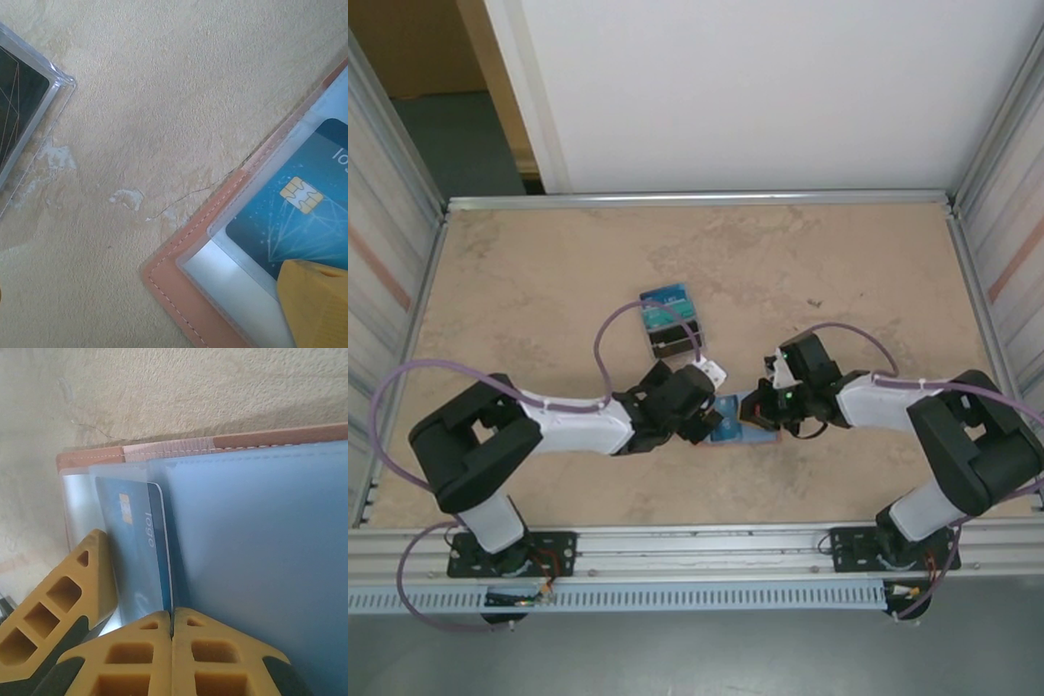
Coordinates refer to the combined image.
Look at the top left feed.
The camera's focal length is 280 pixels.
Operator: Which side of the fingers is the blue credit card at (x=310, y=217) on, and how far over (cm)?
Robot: 5.8 cm to the right.
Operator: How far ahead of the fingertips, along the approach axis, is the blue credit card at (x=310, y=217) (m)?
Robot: 0.008 m.
